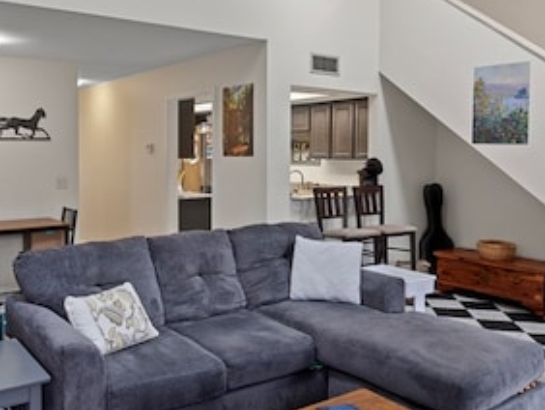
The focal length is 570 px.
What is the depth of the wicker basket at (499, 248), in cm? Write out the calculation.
Edges: (476, 248), (516, 251)
Physical size ≈ 39.3 cm
Size in the image = √((516 - 476)² + (251 - 248)²) = 40 px
Distance = focal length · physical size / size in the image = 570 · 39.3 / 40 = 560.0 cm
